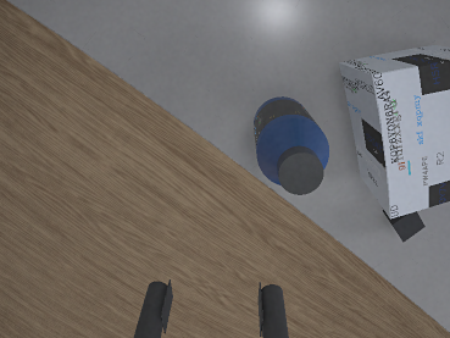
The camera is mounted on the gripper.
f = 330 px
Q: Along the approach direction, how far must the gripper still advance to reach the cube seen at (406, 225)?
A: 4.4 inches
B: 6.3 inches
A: B
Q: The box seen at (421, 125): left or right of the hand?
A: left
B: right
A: B
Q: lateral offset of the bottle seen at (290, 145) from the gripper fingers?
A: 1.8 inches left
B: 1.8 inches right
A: B
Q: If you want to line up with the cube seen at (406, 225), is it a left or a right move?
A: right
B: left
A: A
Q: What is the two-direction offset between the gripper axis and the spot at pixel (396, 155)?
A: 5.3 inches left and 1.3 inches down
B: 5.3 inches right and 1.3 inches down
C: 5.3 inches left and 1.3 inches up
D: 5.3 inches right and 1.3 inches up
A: D
